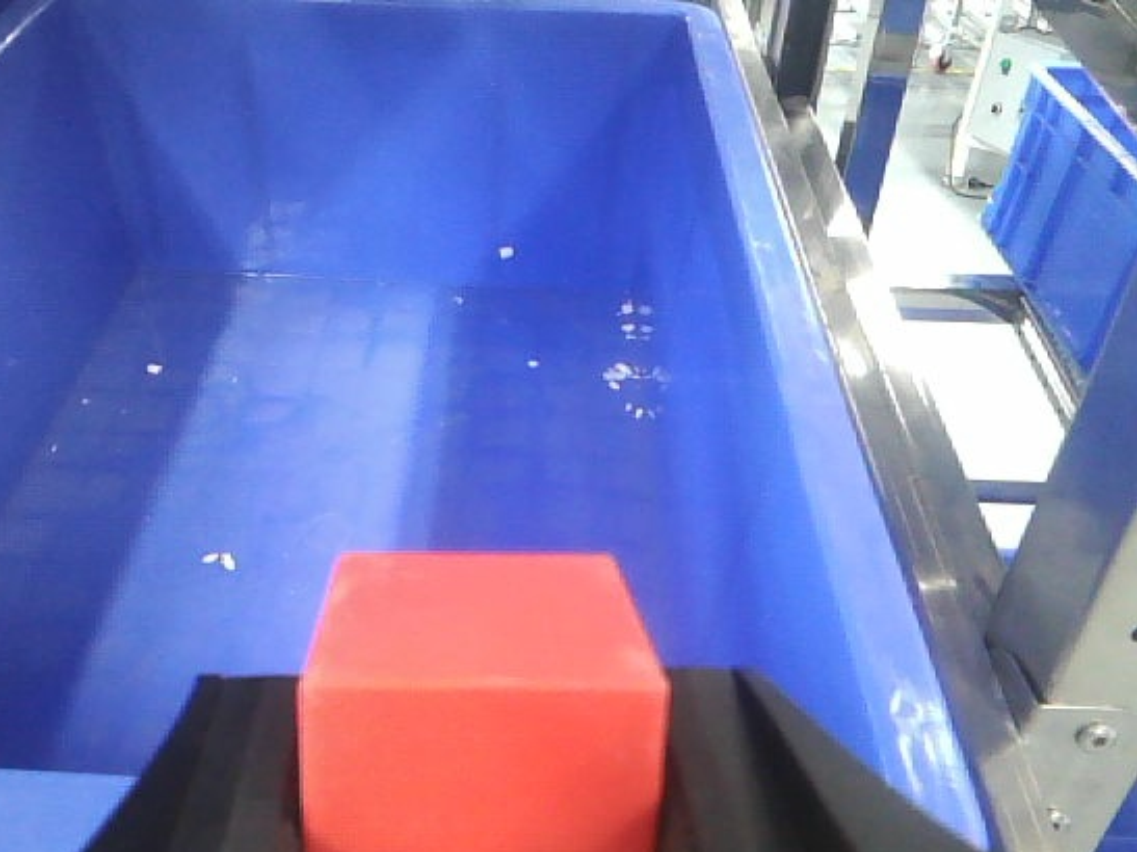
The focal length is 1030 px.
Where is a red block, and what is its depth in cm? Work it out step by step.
Position in the image: (479, 759)
Endpoints: (298, 768), (664, 768)
Size in the image = 664 − 298 = 366 px
Physical size ≈ 3.4 cm
Depth = focal length × physical size ÷ size in the image = 1030 × 3.4 ÷ 366 = 9.6 cm
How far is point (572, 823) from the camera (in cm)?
9.7
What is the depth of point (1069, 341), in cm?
86.4
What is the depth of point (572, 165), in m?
0.570
